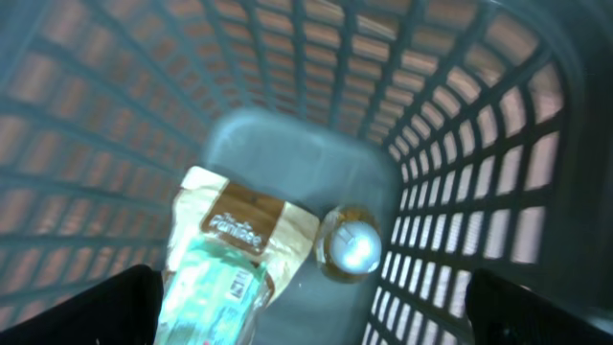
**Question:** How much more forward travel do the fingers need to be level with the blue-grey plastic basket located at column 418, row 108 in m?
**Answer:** 0.180 m

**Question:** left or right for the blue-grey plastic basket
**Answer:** right

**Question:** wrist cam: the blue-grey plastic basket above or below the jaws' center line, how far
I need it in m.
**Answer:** up 0.008 m

